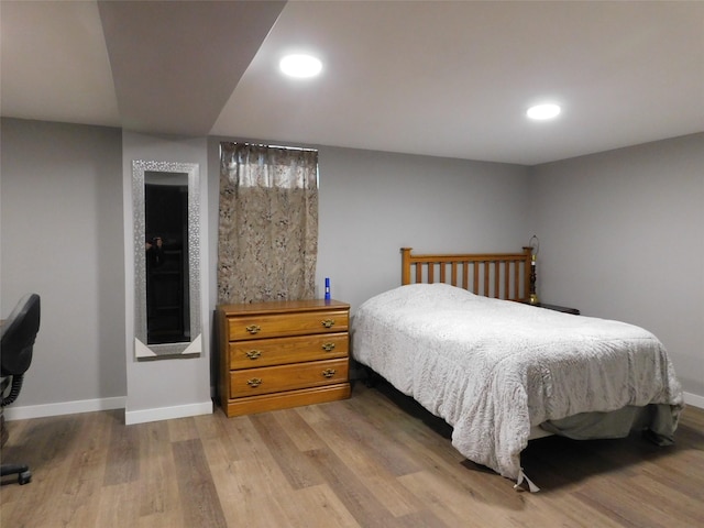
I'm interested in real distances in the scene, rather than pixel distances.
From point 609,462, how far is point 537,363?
2.78 ft

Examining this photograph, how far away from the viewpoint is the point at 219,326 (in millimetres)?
3508

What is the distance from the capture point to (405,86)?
243 cm

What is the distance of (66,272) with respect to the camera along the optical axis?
3268 mm

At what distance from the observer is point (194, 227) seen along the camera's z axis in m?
3.23

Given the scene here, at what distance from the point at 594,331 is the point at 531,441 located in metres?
0.81

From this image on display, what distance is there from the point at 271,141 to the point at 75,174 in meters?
1.48

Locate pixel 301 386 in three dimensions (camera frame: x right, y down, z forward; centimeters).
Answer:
(-39, 95, 347)

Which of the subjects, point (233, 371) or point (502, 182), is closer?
point (233, 371)

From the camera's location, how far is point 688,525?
6.51ft

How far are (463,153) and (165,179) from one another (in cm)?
269

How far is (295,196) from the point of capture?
3881mm

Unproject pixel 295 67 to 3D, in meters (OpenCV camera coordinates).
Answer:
(-0.27, -0.95, 2.16)

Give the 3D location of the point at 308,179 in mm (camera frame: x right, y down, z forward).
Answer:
(-380, -736, 3918)

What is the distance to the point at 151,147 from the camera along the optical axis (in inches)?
122

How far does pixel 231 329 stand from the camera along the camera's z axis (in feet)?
10.6

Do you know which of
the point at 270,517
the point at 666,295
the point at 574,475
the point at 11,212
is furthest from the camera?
the point at 666,295

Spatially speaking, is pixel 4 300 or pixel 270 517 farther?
pixel 4 300

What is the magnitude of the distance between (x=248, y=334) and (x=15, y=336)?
1417 mm

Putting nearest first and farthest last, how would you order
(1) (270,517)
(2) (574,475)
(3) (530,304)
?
1. (1) (270,517)
2. (2) (574,475)
3. (3) (530,304)

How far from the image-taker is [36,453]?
2.66 m

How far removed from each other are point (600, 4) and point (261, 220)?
2.78 m

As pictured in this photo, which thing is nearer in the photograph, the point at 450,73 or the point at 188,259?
the point at 450,73
